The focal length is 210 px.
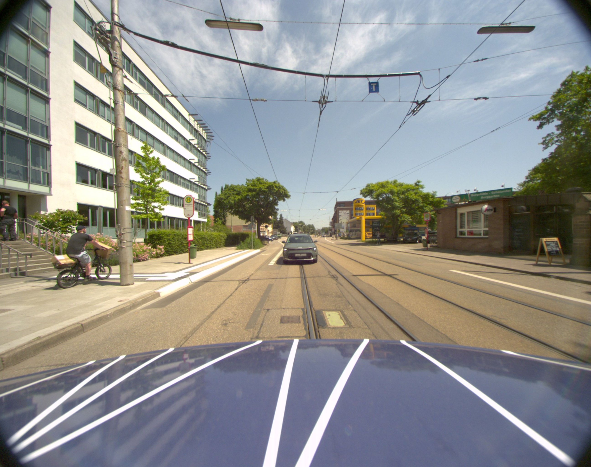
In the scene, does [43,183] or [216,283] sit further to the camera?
[43,183]

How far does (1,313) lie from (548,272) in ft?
55.7

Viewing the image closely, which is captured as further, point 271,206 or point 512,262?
point 271,206

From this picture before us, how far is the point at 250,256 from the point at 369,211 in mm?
28409

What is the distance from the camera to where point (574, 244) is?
27.4 feet

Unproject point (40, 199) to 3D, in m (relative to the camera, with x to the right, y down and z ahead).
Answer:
(-16.83, -2.38, 13.64)

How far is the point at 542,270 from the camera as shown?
29.1 feet

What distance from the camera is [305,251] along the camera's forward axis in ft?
36.6

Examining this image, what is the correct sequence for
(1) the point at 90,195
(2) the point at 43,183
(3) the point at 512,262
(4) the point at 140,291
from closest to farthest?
(4) the point at 140,291 → (3) the point at 512,262 → (2) the point at 43,183 → (1) the point at 90,195

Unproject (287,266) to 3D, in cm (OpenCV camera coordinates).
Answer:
(-48, 158, 1084)

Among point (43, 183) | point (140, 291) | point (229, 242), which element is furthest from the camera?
point (229, 242)

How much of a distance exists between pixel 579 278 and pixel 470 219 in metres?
8.86

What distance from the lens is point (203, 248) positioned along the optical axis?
63.4 ft

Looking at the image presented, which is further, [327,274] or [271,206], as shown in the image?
[271,206]

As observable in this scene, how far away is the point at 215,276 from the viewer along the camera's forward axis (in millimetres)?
9158

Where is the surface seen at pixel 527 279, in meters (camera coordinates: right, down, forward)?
(8.67, 1.66, 7.81)

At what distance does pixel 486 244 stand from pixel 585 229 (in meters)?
5.66

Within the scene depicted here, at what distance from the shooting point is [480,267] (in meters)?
10.2

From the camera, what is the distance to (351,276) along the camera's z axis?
8.44 m

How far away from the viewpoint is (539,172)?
65.2 feet

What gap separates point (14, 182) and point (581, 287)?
26.1 m

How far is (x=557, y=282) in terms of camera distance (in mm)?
7022

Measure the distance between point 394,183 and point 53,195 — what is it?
35.4 metres
